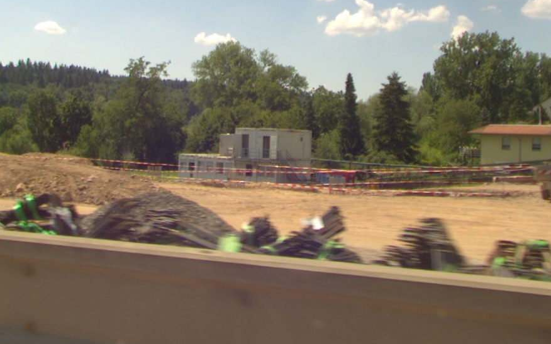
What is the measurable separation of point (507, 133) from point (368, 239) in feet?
224

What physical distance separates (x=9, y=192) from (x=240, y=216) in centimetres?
869

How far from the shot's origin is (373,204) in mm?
20378

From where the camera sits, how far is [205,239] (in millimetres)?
10436

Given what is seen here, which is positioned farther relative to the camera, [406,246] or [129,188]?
[129,188]

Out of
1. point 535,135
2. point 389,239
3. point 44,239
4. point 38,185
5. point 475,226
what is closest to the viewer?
point 44,239

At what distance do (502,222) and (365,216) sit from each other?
355 centimetres

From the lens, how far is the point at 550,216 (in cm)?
1777

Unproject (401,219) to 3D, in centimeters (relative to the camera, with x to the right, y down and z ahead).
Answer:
(340, 122, 1761)

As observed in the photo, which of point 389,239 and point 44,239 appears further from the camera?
point 389,239

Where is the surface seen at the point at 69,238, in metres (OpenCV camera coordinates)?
(-2.66, 0.83, 7.77)

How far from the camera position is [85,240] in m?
9.20

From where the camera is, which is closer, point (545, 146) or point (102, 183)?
point (102, 183)

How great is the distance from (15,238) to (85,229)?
1957 mm

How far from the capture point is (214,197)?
22.5m

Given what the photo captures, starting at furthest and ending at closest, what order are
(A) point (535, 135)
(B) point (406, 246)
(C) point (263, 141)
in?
(A) point (535, 135) > (C) point (263, 141) > (B) point (406, 246)

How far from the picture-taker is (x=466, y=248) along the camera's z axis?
41.9 ft

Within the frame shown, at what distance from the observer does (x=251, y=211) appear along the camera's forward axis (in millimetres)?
18654

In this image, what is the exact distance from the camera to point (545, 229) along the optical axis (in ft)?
53.0

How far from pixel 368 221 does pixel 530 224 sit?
4.02m

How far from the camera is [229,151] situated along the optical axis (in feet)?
213

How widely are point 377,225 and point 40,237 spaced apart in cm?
985

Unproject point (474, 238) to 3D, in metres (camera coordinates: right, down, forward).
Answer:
(4.45, 1.42, 14.73)
